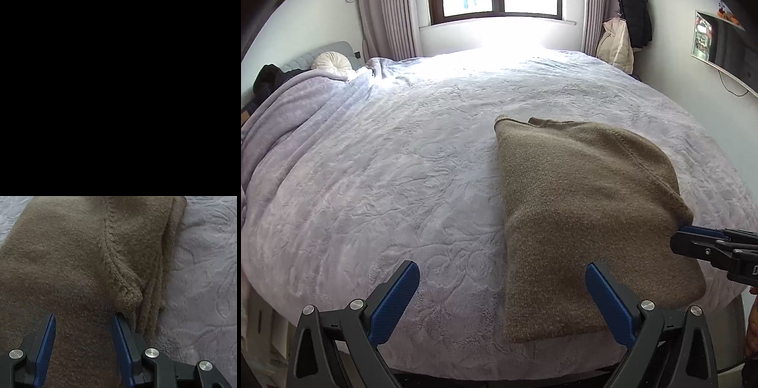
Report the depth value at the spot at (31, 336). I need it in centimeters.
8.8 cm
Which object, the spot at (51, 358) or the sweater seen at (81, 247), has more distance to the camera?
the sweater seen at (81, 247)
Looking at this photo, what's the depth of the spot at (146, 355)? I need it in centimeters.
8.1 cm
